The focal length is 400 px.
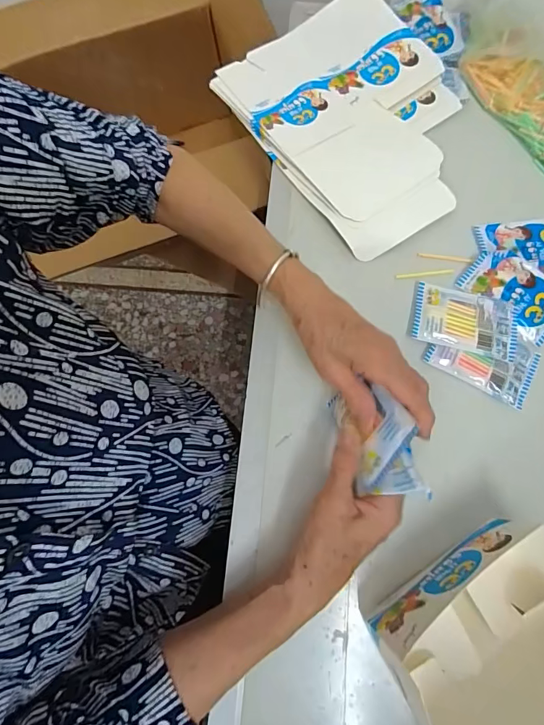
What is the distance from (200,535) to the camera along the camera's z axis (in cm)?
42.2

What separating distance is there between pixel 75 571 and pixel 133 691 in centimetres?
9.4

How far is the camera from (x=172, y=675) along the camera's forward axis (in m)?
0.29

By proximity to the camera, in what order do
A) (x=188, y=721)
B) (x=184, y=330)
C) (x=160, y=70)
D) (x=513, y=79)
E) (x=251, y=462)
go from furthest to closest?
(x=184, y=330) → (x=160, y=70) → (x=513, y=79) → (x=251, y=462) → (x=188, y=721)

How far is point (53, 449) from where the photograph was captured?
0.25 m

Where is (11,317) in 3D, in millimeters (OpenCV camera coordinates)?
(-139, -25, 221)

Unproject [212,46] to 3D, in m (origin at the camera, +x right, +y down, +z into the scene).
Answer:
(-0.104, -0.550, 0.669)

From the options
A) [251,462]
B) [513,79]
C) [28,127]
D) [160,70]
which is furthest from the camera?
[160,70]

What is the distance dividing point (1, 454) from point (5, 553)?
0.05m

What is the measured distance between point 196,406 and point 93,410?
0.21 metres

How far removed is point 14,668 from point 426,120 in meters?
0.62

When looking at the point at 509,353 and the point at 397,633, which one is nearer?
the point at 397,633

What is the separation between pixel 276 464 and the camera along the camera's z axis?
372 millimetres

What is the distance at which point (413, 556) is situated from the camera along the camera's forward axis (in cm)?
35.9

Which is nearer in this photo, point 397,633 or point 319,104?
point 397,633

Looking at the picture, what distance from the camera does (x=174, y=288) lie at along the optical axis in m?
1.13

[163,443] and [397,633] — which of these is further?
[163,443]

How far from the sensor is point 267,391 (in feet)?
1.28

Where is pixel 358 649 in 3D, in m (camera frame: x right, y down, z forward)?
(0.070, 0.232, 0.336)

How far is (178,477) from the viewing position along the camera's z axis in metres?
0.41

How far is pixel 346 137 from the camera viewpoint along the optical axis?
45.5 centimetres

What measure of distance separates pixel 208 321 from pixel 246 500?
790 mm

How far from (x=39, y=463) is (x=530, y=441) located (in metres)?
0.42
